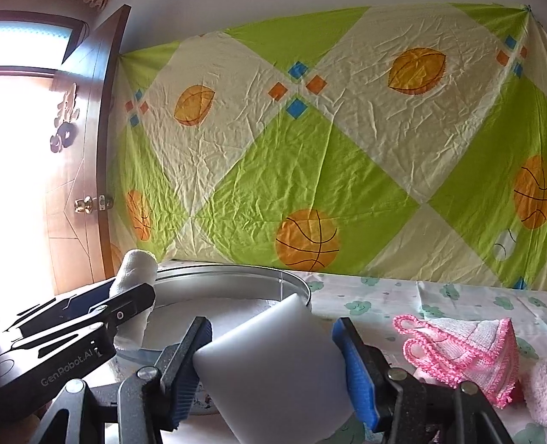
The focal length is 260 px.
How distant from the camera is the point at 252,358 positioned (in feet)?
0.274

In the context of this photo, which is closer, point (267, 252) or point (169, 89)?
point (267, 252)

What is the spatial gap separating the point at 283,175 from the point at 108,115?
760 mm

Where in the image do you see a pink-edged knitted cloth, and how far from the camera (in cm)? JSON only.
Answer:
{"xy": [475, 349], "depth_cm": 13.5}

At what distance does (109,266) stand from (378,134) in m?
0.951

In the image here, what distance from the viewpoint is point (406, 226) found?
1.603 feet

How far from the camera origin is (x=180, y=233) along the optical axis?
0.712m

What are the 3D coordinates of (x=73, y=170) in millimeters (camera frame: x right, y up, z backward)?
(-832, 247, -847)

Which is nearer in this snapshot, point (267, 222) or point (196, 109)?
point (267, 222)

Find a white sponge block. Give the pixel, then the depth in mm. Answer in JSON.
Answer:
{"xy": [276, 383], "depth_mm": 79}

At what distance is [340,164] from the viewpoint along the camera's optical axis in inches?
20.30

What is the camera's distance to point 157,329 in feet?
1.020

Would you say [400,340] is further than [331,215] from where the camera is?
No

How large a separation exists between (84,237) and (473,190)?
1245 millimetres

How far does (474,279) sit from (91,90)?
1.410m

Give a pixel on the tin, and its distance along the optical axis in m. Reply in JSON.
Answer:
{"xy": [293, 285], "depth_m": 0.355}

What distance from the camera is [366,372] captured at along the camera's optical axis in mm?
69

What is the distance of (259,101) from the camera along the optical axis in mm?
572

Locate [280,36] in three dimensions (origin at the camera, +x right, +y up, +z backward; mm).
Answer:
(19, 471, -532)

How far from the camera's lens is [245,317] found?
353 millimetres
